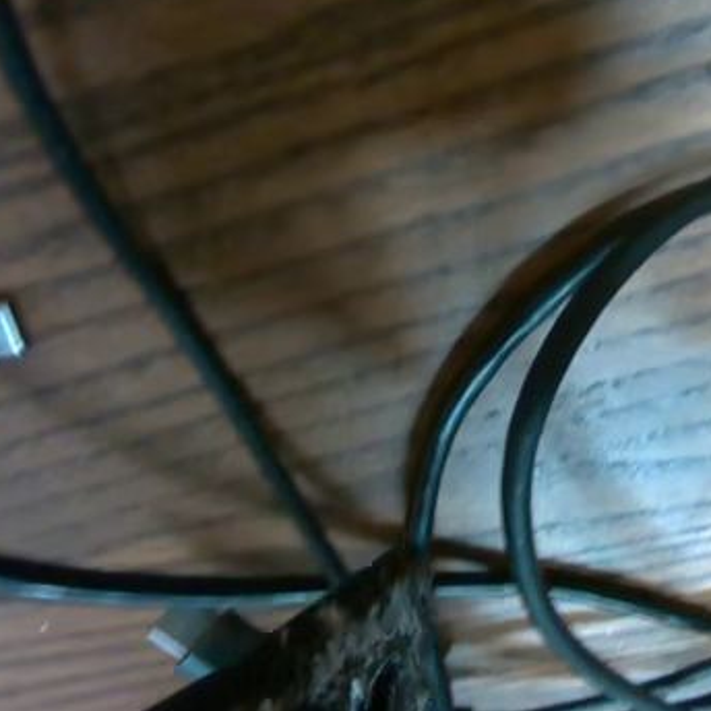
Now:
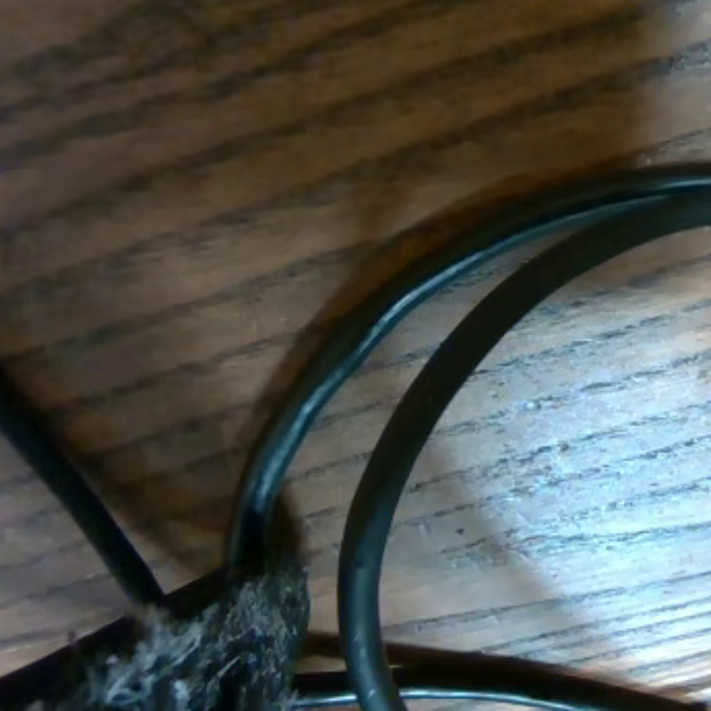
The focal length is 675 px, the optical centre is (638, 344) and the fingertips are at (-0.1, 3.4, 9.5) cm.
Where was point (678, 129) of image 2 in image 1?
out of view
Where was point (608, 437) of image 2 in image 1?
[652, 375]
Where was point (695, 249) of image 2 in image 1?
out of view
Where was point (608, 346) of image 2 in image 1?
[658, 297]
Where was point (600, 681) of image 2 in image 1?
[654, 590]
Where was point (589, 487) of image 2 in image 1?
[634, 419]
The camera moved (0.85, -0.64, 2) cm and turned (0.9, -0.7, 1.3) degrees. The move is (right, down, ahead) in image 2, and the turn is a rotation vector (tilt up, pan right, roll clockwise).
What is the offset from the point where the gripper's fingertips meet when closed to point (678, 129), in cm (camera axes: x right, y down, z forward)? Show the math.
Match in image 1: out of view, so can't triangulate
Estimated depth ≈ 7.9 cm
Right of the camera = (x - centre x) · depth / focal length = (678 - 638) · 7.9 / 675 = 0.5 cm
Down from the camera = (y - centre y) · depth / focal length = (129 - 344) · 7.9 / 675 = -2.5 cm
From the fingertips = (right, down, depth) - fingertips = (0.5, -2.5, 7.9) - (-0.1, 3.4, 9.5) = (0.6, -5.9, -1.6) cm
Would closing now pinch that exact spot? no
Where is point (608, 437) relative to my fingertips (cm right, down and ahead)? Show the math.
Match in image 1: (652, 375)
Lens distortion: small
With the camera's turn undone = (652, 375) rotated by (-0.9, 0.7, -1.3) degrees = (661, 385)
Disparity in x = 661 - 608 = 53 px
Pixels from centre = 661 - 638 = 23 px
Depth = (focal length · move right - pixels from centre · move ahead) / disparity = (675 · 0.85 - 23 · 2) / 53 = (573.75 - 46) / 53 = 527.75 / 53 = 10.0 cm
Right of the camera = (x - centre x) · depth / focal length = (608 - 638) · 10.0 / 675 = -0.4 cm
Down from the camera = (y - centre y) · depth / focal length = (437 - 344) · 10.0 / 675 = 1.4 cm
From the fingertips = (right, down, depth) - fingertips = (-0.4, 1.4, 10.0) - (-0.1, 3.4, 9.5) = (-0.3, -2.0, 0.5) cm
Would closing now pinch that exact spot? maybe
